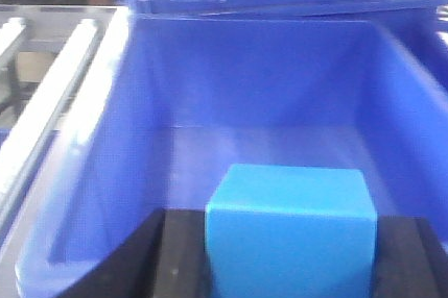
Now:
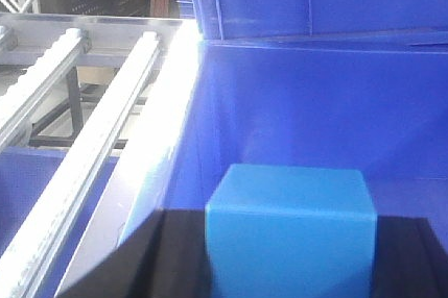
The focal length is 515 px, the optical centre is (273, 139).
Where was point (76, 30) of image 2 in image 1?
[19, 19]
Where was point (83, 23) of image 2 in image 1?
[25, 12]
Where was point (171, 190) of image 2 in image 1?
[110, 112]
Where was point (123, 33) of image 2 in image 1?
[63, 21]
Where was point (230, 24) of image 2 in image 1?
[155, 1]
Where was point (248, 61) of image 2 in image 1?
[171, 31]
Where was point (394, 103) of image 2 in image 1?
[290, 63]
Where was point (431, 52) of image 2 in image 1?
[316, 21]
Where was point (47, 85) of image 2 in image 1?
out of view
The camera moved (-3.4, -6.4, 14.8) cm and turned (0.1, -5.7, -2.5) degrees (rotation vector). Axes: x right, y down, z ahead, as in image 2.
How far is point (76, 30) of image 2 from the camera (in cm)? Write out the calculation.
Match in image 1: (19, 19)
Lens distortion: small
Without the rotation = (19, 19) rotated by (-0.1, 5.7, 2.5) degrees = (85, 16)
Parallax in y = 16 − 30 = -14 px
Pixels from centre = 16 − 139 = -123 px
Depth = (focal length × move down − pixels from centre × move ahead) / parallax = (515 × (-6.4) − (-123) × 14.8) / (-14) = (-3296 − (-1820.4)) / (-14) = -1475.6 / (-14) = 105.4 cm
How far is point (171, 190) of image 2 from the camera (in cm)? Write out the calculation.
Match in image 1: (110, 112)
Lens distortion: small
Without the rotation = (110, 112) rotated by (-0.1, 5.7, 2.5) degrees = (166, 108)
Parallax in y = 108 − 190 = -82 px
Pixels from centre = 108 − 139 = -31 px
Depth = (focal length × move down − pixels from centre × move ahead) / parallax = (515 × (-6.4) − (-31) × 14.8) / (-82) = (-3296 − (-458.8)) / (-82) = -2837.2 / (-82) = 34.6 cm
